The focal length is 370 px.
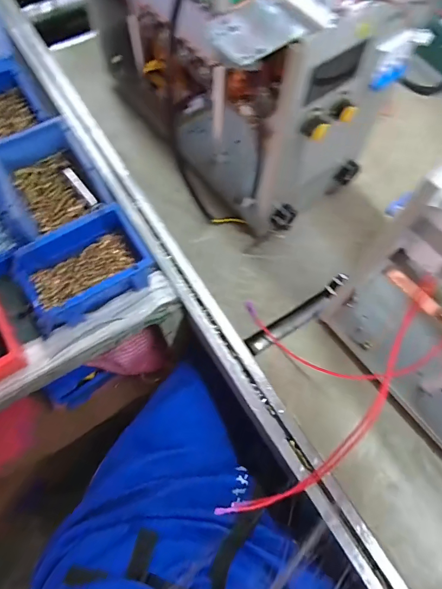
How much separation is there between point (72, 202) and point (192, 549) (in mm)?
486

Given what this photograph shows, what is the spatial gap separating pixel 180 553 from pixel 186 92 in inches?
26.78

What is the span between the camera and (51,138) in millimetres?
559

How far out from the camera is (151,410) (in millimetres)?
601

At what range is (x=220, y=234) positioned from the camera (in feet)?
1.941

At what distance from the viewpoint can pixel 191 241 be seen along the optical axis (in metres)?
0.593

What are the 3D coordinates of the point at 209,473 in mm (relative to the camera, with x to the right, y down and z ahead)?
(-18, 275, 579)

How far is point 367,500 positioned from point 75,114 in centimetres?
75.8

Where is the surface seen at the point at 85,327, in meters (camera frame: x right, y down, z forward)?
(-0.182, 0.044, 0.502)

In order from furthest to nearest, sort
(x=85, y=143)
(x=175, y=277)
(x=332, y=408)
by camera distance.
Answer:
(x=85, y=143) > (x=175, y=277) > (x=332, y=408)

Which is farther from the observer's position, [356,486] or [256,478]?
[256,478]

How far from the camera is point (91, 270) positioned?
51.4 centimetres

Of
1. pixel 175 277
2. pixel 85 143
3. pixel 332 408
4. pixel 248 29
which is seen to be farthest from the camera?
pixel 85 143

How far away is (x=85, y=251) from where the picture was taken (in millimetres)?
516

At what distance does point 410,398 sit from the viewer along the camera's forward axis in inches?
19.02

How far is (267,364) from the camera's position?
0.516m

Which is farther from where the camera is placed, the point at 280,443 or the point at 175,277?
the point at 175,277

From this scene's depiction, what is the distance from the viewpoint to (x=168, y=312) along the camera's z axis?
0.527 metres

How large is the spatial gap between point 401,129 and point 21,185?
58.4 cm

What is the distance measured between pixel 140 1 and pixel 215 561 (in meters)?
0.751

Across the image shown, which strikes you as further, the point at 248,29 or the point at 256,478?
the point at 256,478

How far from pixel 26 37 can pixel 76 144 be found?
41.1 centimetres

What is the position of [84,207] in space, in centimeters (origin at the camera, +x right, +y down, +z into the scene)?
(-20.3, -13.0, 55.4)
